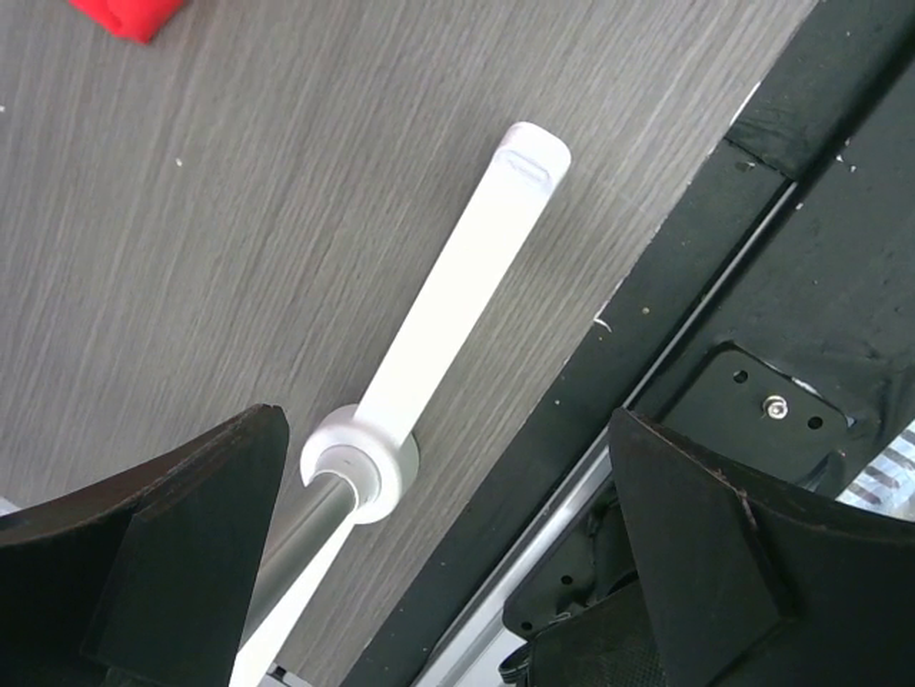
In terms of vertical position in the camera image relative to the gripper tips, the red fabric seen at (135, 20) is further up.
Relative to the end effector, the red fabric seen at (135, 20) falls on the left.
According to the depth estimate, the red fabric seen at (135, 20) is 24.8cm from the camera.
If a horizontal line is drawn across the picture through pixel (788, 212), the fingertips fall below it.
